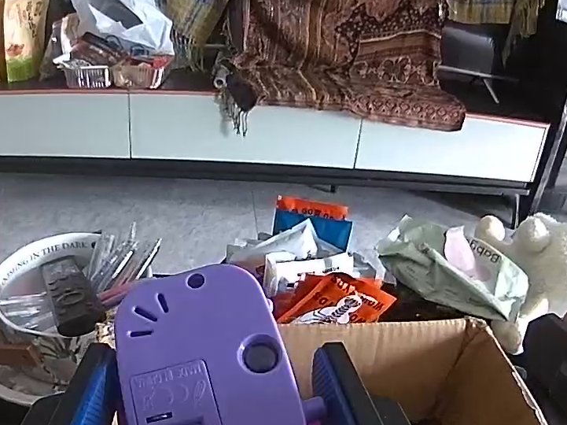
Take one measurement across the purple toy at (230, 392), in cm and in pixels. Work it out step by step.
Actual size ≈ 3.8 cm
Edge pixels: (121, 411), (295, 381)
Apparent size = √((295 - 121)² + (411 - 381)²) = 177 px
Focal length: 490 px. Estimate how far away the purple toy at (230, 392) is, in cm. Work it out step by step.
Distance = focal length · actual size / apparent size = 490 · 3.8 / 177 = 10.5 cm
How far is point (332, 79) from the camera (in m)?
1.387
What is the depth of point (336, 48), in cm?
141.3
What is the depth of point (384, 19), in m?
1.354
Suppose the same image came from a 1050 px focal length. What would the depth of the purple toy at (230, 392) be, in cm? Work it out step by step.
Distance = focal length · actual size / apparent size = 1050 · 3.8 / 177 = 22.5 cm
